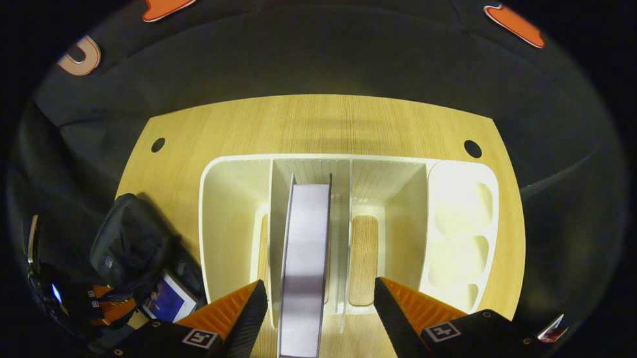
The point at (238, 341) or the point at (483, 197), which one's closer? the point at (238, 341)
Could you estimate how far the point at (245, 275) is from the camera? 30.8 centimetres
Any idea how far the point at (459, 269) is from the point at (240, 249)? 31.7 centimetres
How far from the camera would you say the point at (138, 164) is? 46.2 centimetres
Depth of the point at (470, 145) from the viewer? 39.3 centimetres
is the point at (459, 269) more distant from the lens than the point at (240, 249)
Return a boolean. false
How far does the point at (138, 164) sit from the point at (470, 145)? 90.9 centimetres
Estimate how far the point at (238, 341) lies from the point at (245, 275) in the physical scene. 27.9 centimetres
